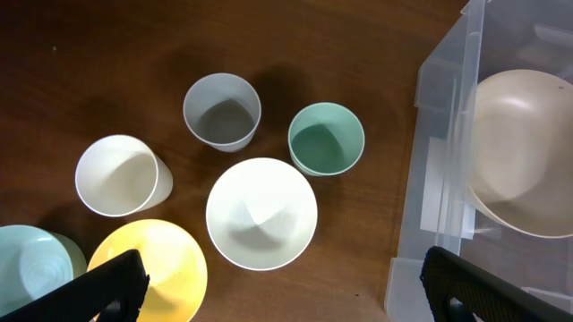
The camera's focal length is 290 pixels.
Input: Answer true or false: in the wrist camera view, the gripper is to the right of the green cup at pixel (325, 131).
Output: False.
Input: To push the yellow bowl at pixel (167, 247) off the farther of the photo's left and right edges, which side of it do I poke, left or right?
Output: Left.
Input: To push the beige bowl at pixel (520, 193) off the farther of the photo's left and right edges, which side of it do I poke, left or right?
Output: Right.
